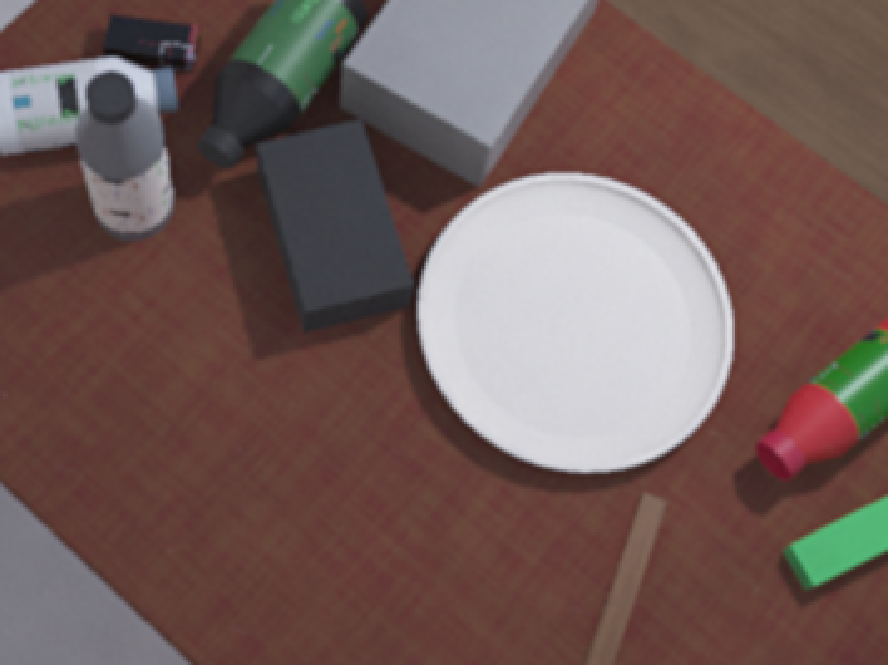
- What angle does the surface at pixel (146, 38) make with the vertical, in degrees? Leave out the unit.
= 88
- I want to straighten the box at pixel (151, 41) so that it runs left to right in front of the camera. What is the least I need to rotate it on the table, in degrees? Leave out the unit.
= 6
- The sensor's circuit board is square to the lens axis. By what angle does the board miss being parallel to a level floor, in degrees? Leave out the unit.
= 20
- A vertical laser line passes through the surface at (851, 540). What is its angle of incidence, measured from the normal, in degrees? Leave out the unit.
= 0
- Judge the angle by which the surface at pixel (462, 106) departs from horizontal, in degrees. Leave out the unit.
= 0
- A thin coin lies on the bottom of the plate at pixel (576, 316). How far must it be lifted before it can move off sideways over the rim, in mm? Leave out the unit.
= 13
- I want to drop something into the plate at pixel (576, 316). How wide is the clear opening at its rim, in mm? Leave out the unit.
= 201
